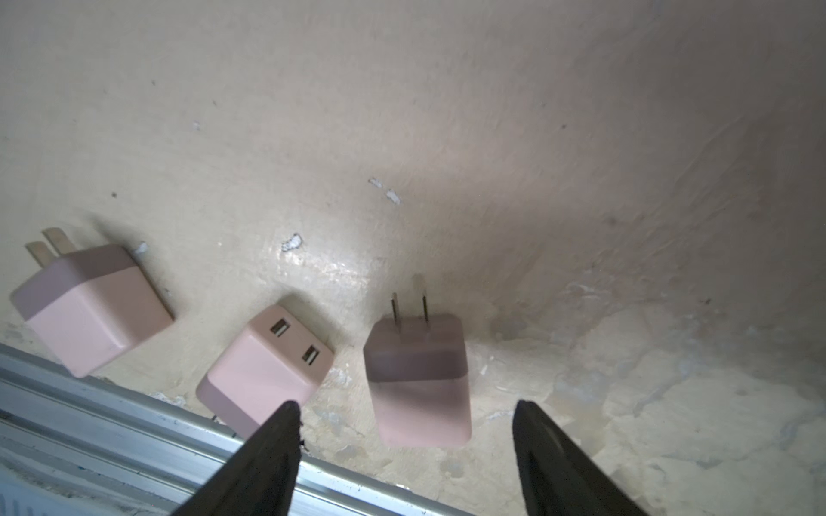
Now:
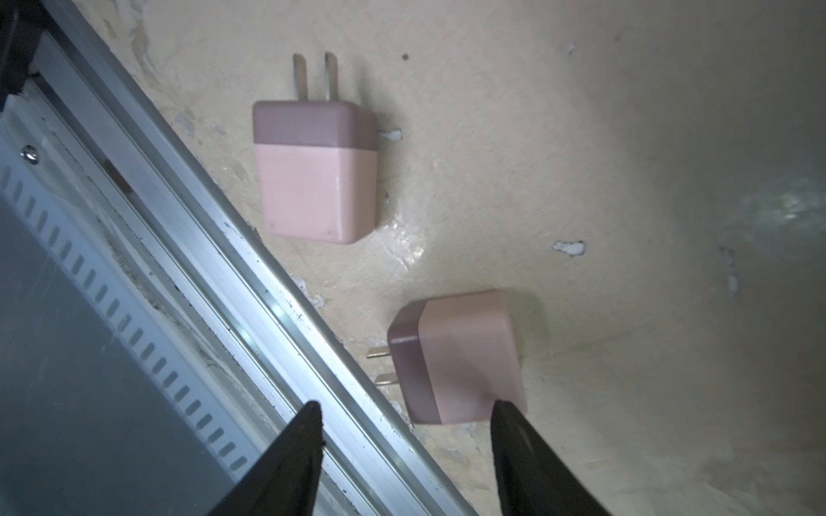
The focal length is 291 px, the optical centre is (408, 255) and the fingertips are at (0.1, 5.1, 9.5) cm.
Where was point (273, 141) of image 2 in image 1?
[36, 311]
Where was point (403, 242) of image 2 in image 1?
[200, 314]
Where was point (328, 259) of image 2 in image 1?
[164, 364]
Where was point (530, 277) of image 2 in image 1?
[287, 279]
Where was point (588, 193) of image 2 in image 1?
[273, 201]
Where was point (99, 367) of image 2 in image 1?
out of view
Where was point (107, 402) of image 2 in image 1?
out of view
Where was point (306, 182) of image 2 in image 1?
[73, 324]
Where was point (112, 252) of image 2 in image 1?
[15, 474]
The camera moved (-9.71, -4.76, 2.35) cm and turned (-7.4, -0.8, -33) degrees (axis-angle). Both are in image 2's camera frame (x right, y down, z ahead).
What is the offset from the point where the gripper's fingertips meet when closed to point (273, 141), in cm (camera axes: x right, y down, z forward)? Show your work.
Match in image 1: (36, 311)
Lens distortion: small
Without the rotation = (36, 311) rotated by (7.4, 0.8, 33) degrees = (76, 62)
Disparity in x = 76 - 273 = -197 px
Pixels from centre = 76 - 408 = -332 px
Depth = (focal length * move right - pixels from centre * move ahead) / disparity = (291 * (-9.71) - (-332) * 2.35) / (-197) = (-2825.61 - (-780.2)) / (-197) = -2045.41 / (-197) = 10.4 cm
Right of the camera ≈ -4.8 cm
Down from the camera ≈ -3.8 cm
From the fingertips = (right, down, depth) - fingertips = (-4.8, -3.8, 10.4) - (0.1, 5.1, 9.5) = (-4.9, -8.9, 0.9) cm
Would the fingertips close on that exact spot? no
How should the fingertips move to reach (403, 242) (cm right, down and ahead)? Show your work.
Match in image 1: (200, 314)
Lens distortion: small
Without the rotation = (200, 314) rotated by (7.4, 0.8, 33) degrees = (216, 157)
Disparity in x = 216 - 403 = -187 px
Pixels from centre = 216 - 408 = -192 px
Depth = (focal length * move right - pixels from centre * move ahead) / disparity = (291 * (-9.71) - (-192) * 2.35) / (-187) = (-2825.61 - (-451.2)) / (-187) = -2374.41 / (-187) = 12.7 cm
Right of the camera = (x - centre x) * depth / focal length = (403 - 408) * 12.7 / 291 = -0.2 cm
Down from the camera = (y - centre y) * depth / focal length = (242 - 255) * 12.7 / 291 = -0.6 cm
From the fingertips = (right, down, depth) - fingertips = (-0.2, -0.6, 12.7) - (0.1, 5.1, 9.5) = (-0.3, -5.7, 3.2) cm
Would the fingertips close on that exact spot? no
